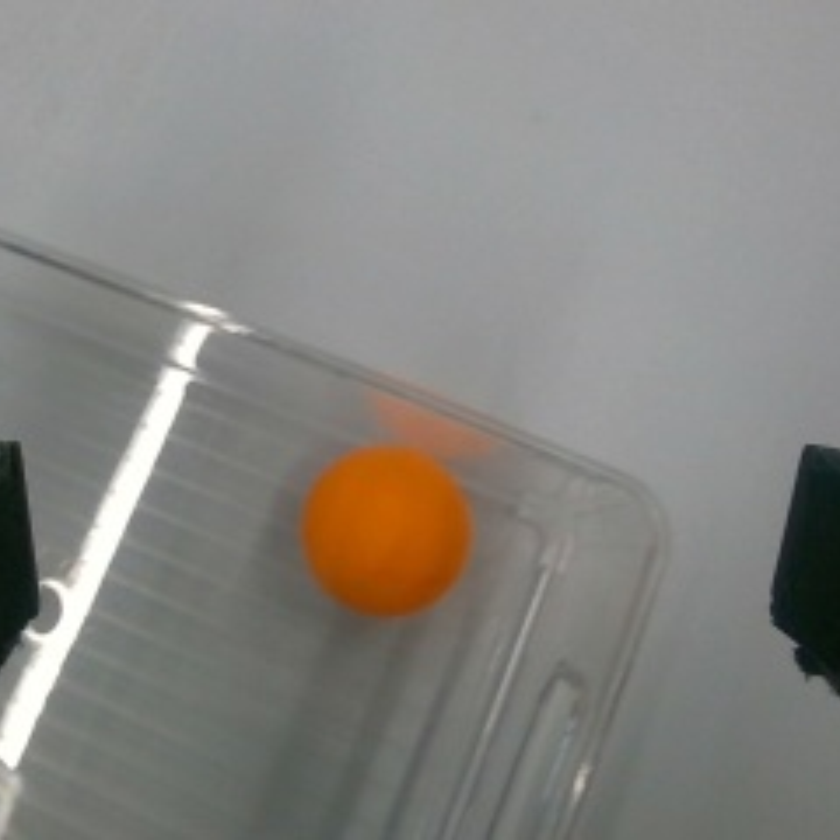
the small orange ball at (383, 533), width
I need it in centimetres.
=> Close to 3.9 cm.
